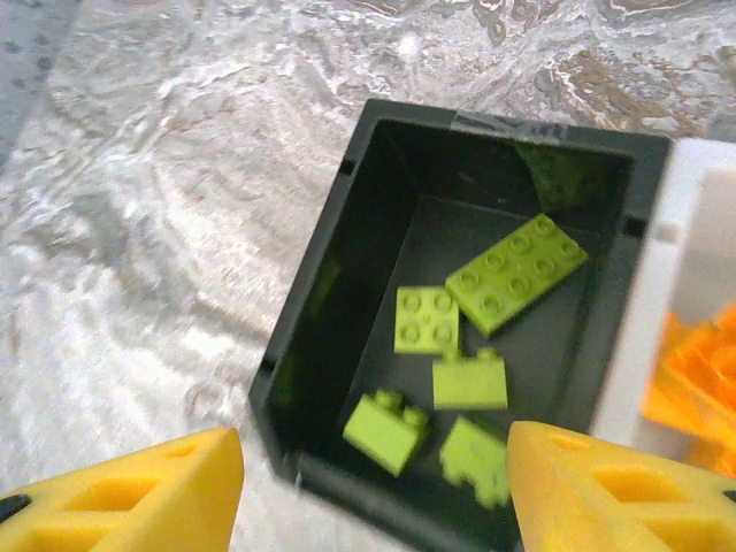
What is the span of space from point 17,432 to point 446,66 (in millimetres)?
397

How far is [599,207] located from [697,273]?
0.057 meters

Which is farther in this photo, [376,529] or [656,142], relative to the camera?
[376,529]

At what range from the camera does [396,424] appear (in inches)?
7.99

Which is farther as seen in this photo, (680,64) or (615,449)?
(680,64)

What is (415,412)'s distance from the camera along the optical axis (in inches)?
8.27

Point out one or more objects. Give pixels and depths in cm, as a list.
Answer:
- lowest green brick [477, 460]: 18.8 cm

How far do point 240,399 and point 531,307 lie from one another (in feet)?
0.579

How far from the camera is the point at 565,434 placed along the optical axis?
0.271ft

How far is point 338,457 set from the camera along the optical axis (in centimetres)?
21.5

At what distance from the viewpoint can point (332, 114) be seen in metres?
0.303

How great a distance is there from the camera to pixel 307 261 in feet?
0.618

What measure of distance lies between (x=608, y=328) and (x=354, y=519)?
13.9cm

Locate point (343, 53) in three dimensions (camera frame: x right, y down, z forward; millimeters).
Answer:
(-18, -156, 313)

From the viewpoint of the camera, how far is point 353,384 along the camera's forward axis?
246mm

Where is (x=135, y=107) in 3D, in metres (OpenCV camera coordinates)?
(-0.198, -0.143, 0.376)

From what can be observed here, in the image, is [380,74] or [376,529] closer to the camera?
[376,529]

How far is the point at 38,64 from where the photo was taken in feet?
1.556
